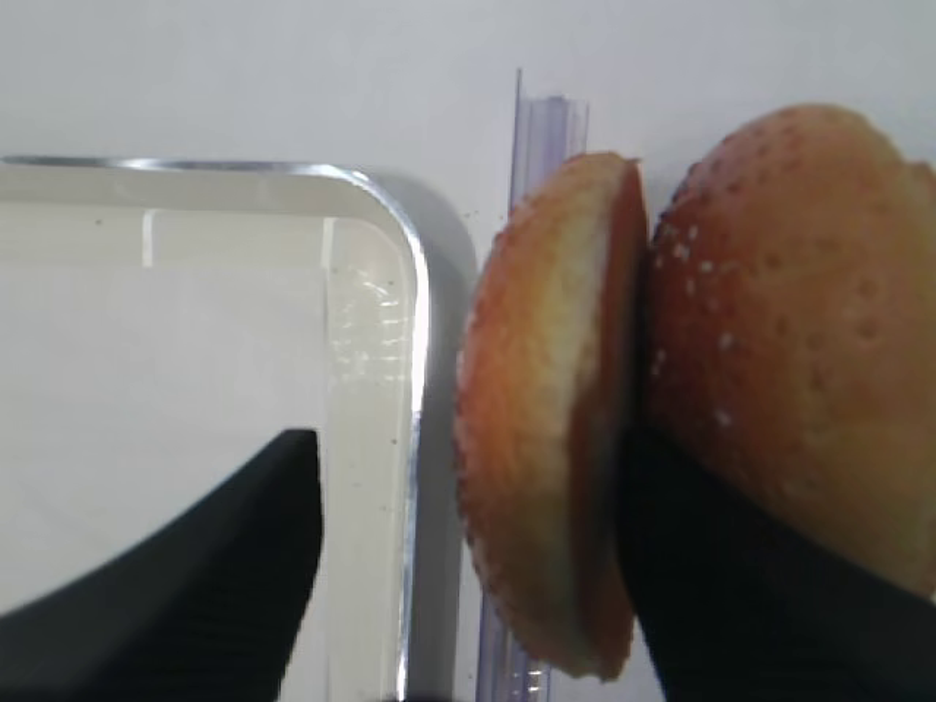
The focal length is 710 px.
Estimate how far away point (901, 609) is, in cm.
6.7
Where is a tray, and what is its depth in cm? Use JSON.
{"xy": [196, 310], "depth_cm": 20.8}
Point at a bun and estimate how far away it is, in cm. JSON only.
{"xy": [544, 361], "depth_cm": 9.3}
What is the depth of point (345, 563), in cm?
20.3
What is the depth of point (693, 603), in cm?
8.9
